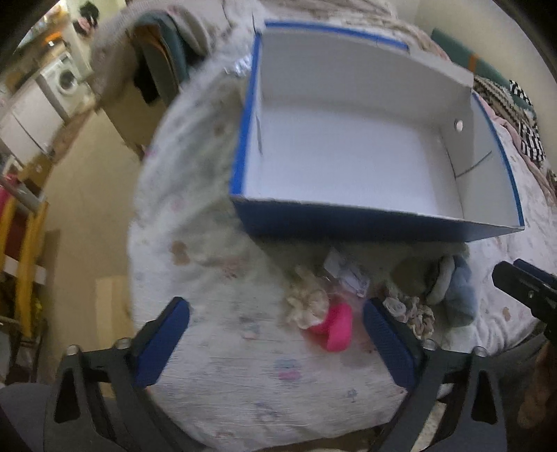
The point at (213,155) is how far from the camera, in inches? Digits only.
11.0

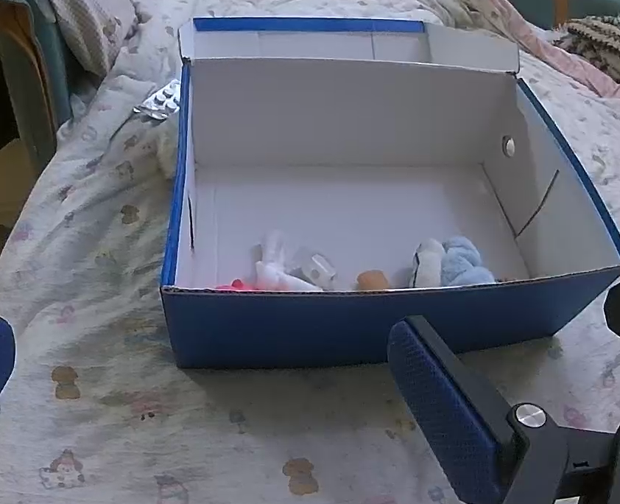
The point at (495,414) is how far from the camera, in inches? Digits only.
3.1

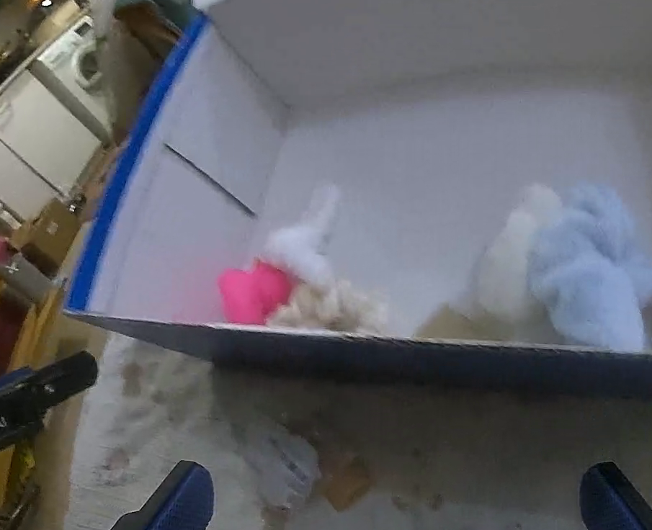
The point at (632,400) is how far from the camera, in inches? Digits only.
6.1

